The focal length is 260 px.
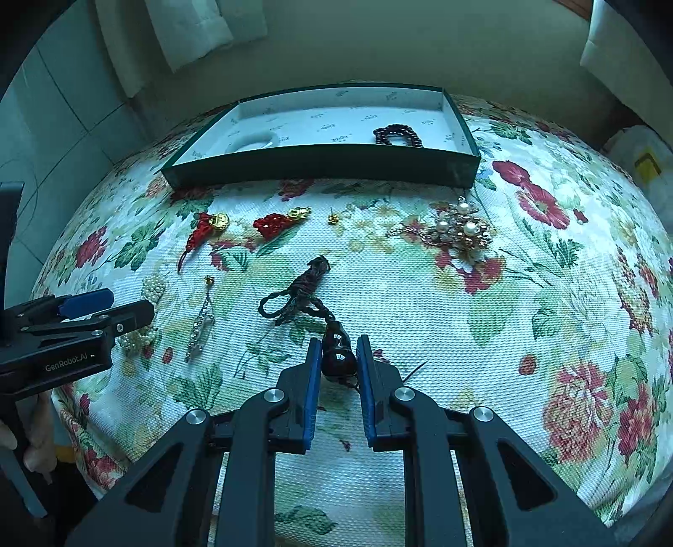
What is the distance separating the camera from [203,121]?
0.453m

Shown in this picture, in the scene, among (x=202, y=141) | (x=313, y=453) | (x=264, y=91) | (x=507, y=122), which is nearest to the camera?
(x=313, y=453)

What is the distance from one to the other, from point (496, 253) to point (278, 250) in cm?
15.4

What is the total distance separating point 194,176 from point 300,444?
274 mm

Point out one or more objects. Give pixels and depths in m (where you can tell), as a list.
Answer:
- dark cord necklace (301,293)
- green tray (328,162): 0.200 m
- pearl brooch (459,232): 0.154 m
- dark bead bracelet (398,131)
- small gold stud (333,219): 0.185 m

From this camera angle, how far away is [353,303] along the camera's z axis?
0.150m

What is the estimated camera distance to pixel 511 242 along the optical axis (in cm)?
15.9

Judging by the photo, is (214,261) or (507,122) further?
(507,122)

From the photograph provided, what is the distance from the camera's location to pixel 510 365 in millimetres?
116

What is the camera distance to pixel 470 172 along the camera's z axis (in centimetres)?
17.7

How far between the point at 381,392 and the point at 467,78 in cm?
64.7

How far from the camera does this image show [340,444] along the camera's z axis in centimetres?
10.8

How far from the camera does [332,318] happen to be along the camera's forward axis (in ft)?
0.463

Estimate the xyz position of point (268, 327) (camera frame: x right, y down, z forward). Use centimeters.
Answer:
(-4.2, 2.7, 14.7)

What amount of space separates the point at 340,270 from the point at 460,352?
88mm

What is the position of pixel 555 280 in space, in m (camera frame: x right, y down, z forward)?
(0.156, -0.001, 0.138)

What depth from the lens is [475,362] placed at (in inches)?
4.77

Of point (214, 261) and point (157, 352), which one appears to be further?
point (214, 261)
